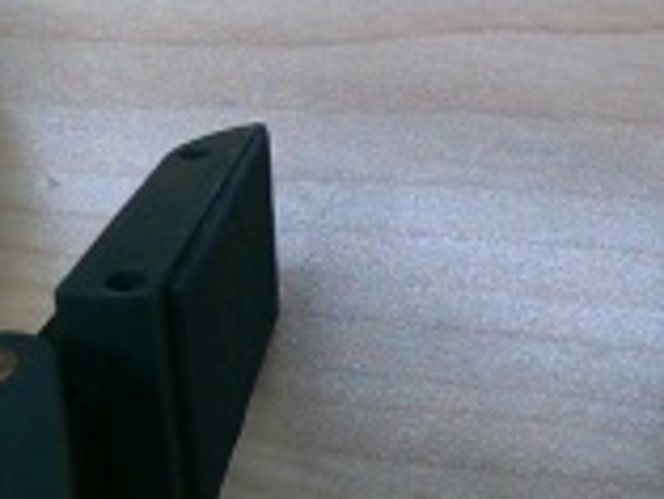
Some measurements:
- does the camera sit more than 4.5 cm from pixel (526,437)
Yes or no?
- yes
- Depth reading at pixel (615,52)?
- It's about 12.0 cm away.
- Work out how far pixel (543,268) is from the camera's viewpoint.
- Looks like 10.8 cm.
- Estimate how far from the lens pixel (310,496) is.
- I'd say 10.1 cm.
